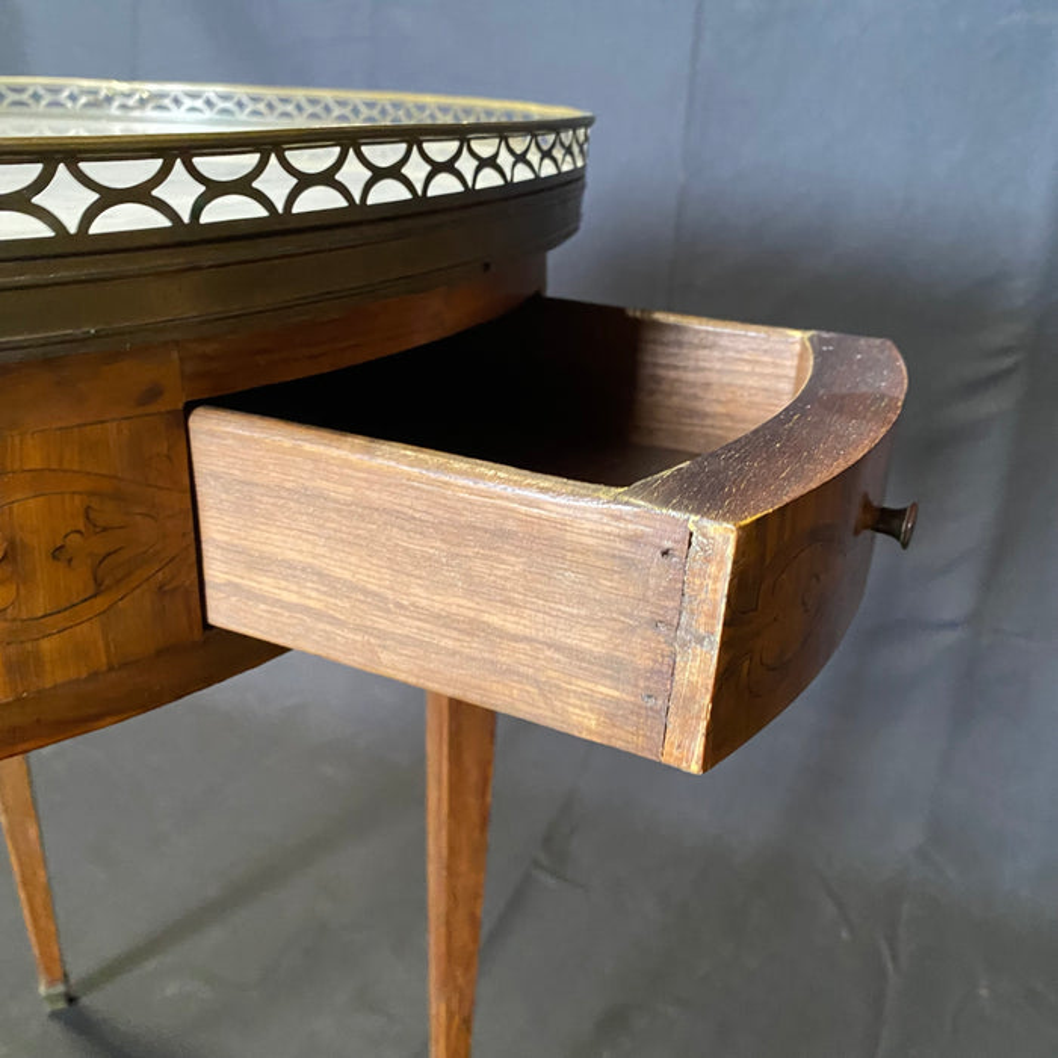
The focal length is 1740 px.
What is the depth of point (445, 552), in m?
0.53
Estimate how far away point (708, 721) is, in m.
0.51
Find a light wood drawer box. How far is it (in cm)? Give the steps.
Location: (564, 516)
Opposite edges: (201, 522), (872, 516)
Apparent size = sqrt((872 - 201)**2 + (522 - 516)**2) = 671 px
Physical size ~ 21.3 cm
Depth = focal length * physical size / apparent size = 1740 * 21.3 / 671 = 55.2 cm
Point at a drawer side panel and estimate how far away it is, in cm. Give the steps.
Location: (445, 572)
Opposite edges: (195, 485), (671, 649)
Apparent size = sqrt((671 - 195)**2 + (649 - 485)**2) = 503 px
Physical size ~ 15.5 cm
Depth = focal length * physical size / apparent size = 1740 * 15.5 / 503 = 53.6 cm
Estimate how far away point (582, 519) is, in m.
0.51
